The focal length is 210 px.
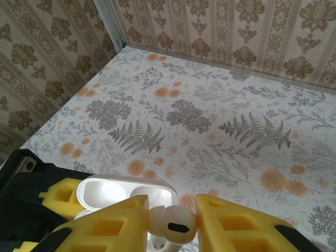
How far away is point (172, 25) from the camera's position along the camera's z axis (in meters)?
0.65

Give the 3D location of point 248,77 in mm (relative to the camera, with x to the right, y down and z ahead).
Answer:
(221, -135, 571)

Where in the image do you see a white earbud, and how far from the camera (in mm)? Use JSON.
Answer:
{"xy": [170, 223], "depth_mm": 82}

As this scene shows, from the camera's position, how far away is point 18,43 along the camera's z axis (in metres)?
0.56

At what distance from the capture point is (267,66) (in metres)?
0.57

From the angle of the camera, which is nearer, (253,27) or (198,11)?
(253,27)

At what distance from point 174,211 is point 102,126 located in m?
0.53

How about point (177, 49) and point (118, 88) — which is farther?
point (177, 49)

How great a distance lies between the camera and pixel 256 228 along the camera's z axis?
64 mm

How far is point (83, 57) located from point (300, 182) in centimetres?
75.5

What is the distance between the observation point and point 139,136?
0.53 metres

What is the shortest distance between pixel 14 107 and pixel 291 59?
79.3cm

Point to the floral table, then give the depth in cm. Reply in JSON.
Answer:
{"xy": [210, 116], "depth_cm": 52.0}

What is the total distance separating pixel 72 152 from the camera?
0.54 meters

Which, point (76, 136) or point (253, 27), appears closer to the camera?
point (253, 27)

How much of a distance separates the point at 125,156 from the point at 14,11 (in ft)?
1.58

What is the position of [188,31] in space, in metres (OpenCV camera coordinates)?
(0.059, -0.293, 0.632)

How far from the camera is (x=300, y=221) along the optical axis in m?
0.35

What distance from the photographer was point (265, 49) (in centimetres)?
54.0
